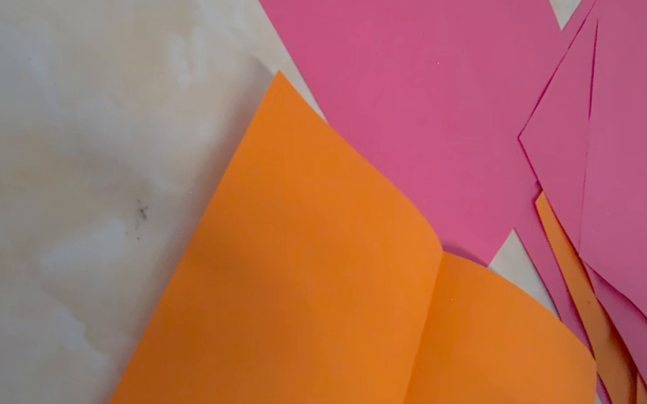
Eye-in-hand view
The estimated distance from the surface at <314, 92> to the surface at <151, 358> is 105mm.
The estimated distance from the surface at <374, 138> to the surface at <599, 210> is 195mm.
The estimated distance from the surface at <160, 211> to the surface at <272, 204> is 35mm.
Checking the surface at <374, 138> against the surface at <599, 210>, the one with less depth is the surface at <374, 138>.
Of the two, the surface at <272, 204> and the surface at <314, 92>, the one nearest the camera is the surface at <272, 204>.
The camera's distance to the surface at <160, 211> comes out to 127mm.
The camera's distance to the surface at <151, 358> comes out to 113mm.
